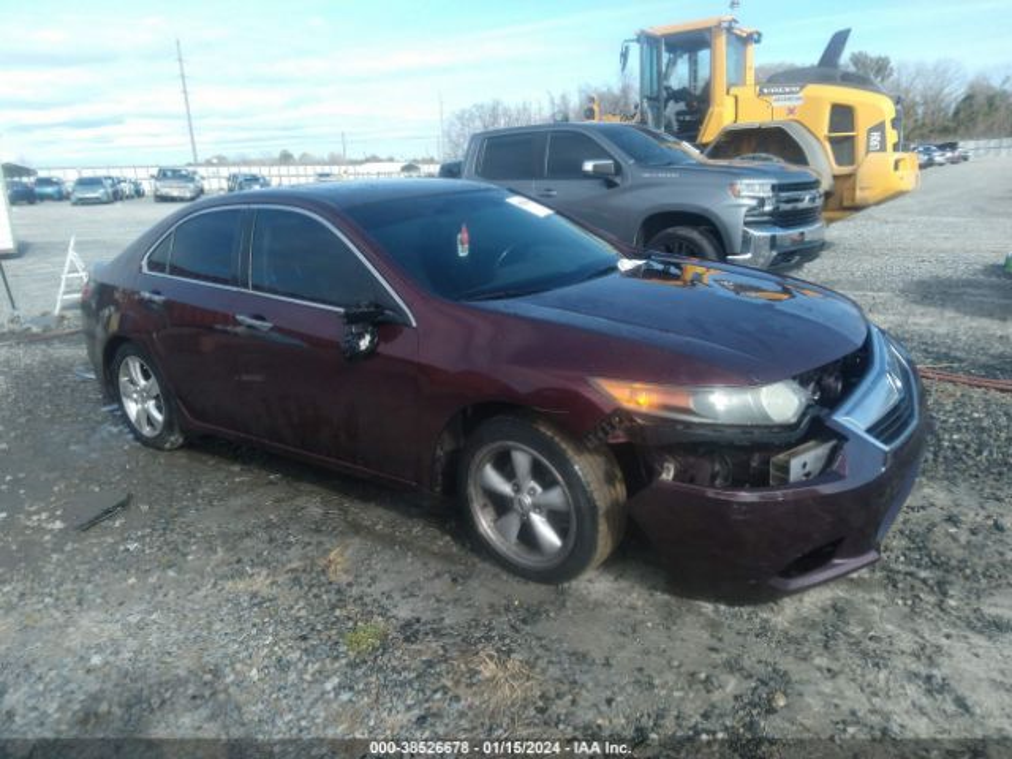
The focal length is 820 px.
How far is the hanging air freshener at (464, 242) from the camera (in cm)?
388.6
